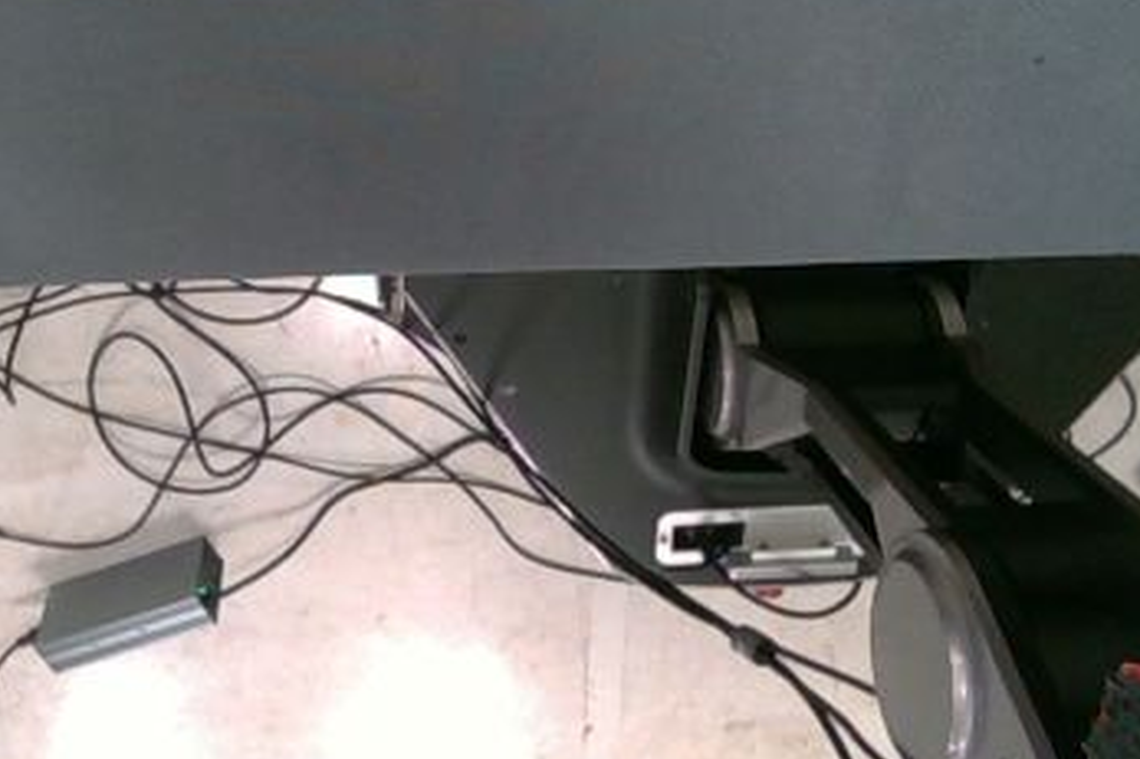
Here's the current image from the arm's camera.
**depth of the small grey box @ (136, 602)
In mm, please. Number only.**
1424

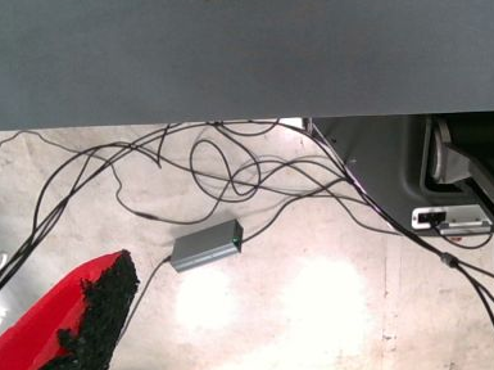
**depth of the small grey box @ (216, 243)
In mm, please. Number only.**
1418

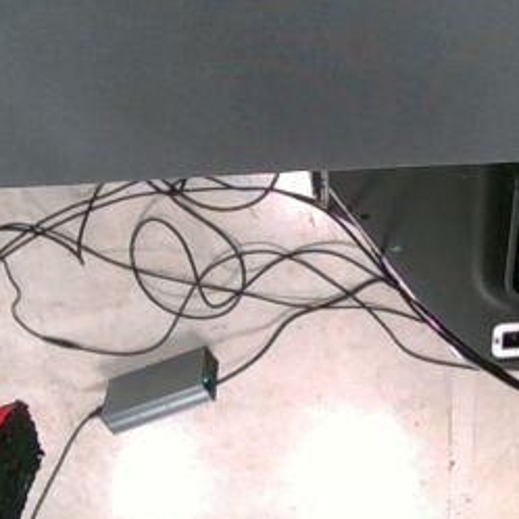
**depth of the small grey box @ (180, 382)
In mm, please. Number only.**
1421

